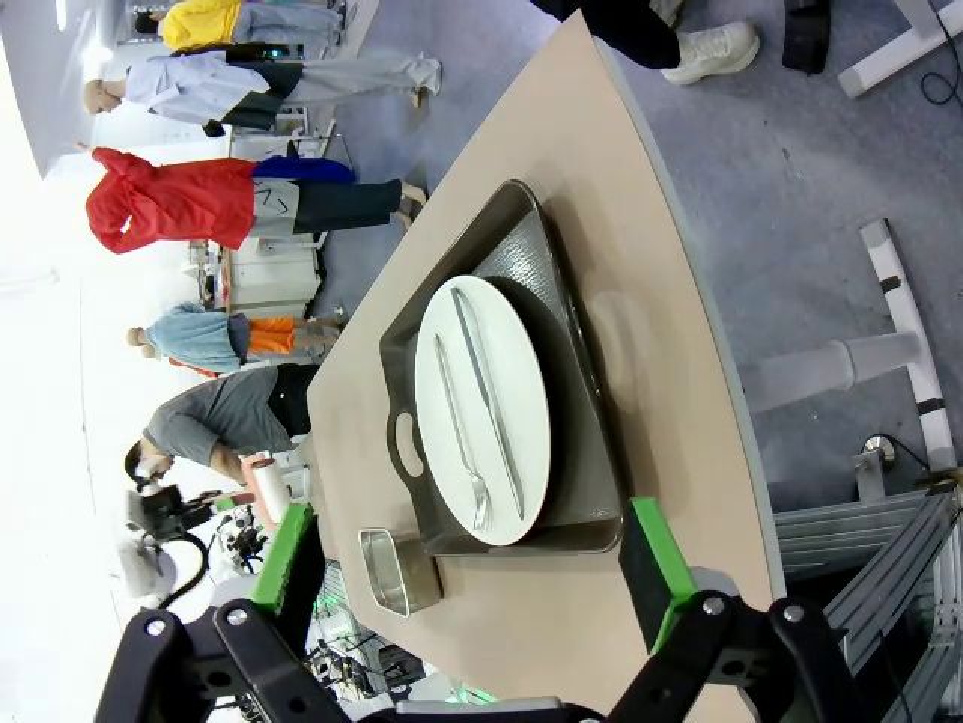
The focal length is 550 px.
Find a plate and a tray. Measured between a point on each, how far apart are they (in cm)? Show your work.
Plate: pixel (513, 369), depth ≈ 45.3 cm
Tray: pixel (506, 247), depth ≈ 47.4 cm
Difference in the image plane ≈ 10.8 cm
Depth difference = 47.4 - 45.3 = 2.1 cm
Distance = sqrt(difference in the image plane^2 + depth difference^2) = sqrt(10.8^2 + 2.1^2) = 11.0 cm
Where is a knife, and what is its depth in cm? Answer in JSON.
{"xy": [462, 305], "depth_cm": 51.8}
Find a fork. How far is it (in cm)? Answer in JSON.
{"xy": [483, 503], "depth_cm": 53.3}
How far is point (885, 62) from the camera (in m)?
0.71
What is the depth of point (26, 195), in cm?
319.1
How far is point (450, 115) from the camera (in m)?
2.19
